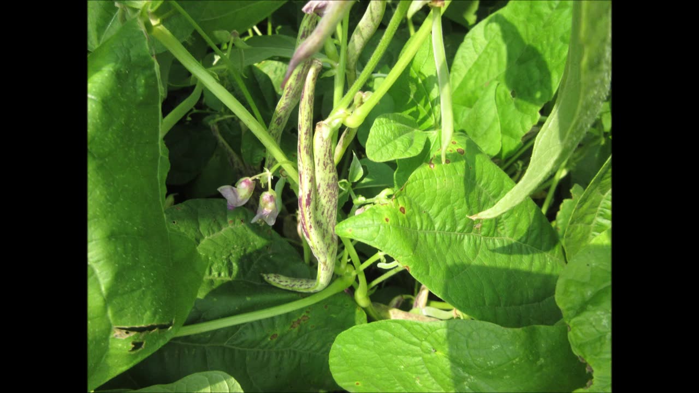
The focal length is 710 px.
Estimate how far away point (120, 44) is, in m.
0.285
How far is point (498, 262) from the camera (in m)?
0.339
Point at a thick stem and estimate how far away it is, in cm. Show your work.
Location: (223, 96)
Opposite edges: (154, 27), (297, 182)
Apparent size = sqrt((297 - 154)^2 + (182 - 27)^2) = 211 px
True size: about 9.2 cm
Distance from the camera = focal length * true size / apparent size = 710 * 9.2 / 211 = 31.0 cm
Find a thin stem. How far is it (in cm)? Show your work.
Location: (270, 311)
Opposite edges: (175, 336), (354, 280)
Apparent size = sqrt((354 - 175)^2 + (336 - 280)^2) = 188 px
True size: about 9.3 cm
Distance from the camera = focal length * true size / apparent size = 710 * 9.3 / 188 = 35.1 cm
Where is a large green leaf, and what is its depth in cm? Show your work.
Location: (129, 213)
Opposite edges: (124, 25), (135, 361)
Apparent size = sqrt((135 - 124)^2 + (361 - 25)^2) = 336 px
True size: about 13.7 cm
Distance from the camera = focal length * true size / apparent size = 710 * 13.7 / 336 = 28.9 cm
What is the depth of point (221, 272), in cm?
37.1
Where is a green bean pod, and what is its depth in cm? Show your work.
Location: (314, 192)
Opposite edges: (312, 291), (317, 60)
Apparent size = sqrt((317 - 312)^2 + (291 - 60)^2) = 231 px
True size: about 10.0 cm
Distance from the camera = focal length * true size / apparent size = 710 * 10.0 / 231 = 30.7 cm
